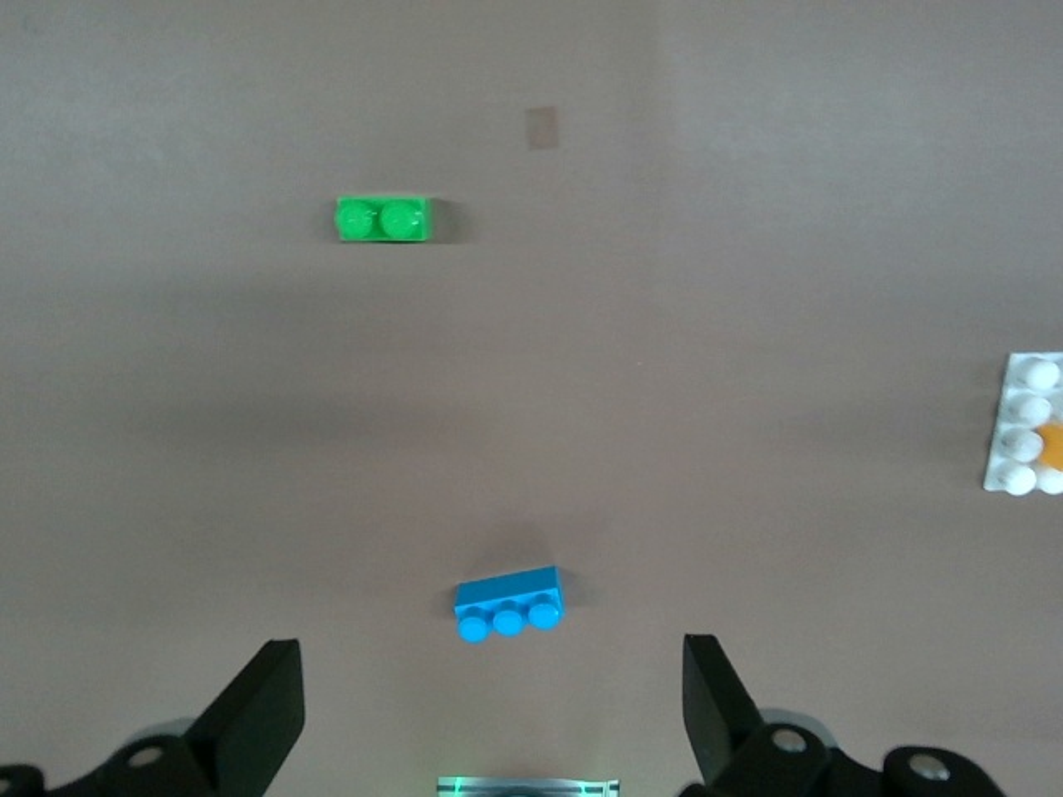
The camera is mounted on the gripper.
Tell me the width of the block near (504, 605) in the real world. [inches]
2.1 inches
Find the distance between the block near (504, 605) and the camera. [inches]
Roughly 22.5 inches from the viewpoint.
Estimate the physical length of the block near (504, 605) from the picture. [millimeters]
97 millimeters.
